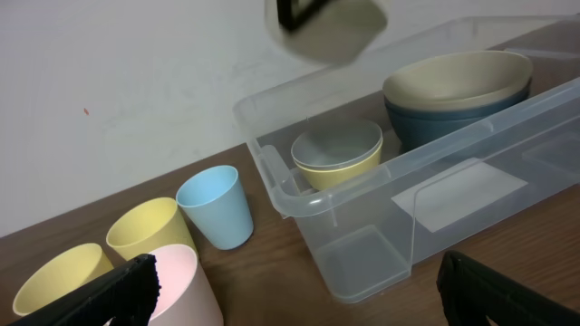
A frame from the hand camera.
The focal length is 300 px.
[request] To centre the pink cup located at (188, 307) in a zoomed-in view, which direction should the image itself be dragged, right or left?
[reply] right
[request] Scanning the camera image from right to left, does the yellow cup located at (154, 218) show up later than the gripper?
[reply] yes
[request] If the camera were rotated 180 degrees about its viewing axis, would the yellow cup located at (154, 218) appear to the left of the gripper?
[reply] no
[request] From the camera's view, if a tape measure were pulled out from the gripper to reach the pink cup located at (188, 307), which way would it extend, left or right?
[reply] left
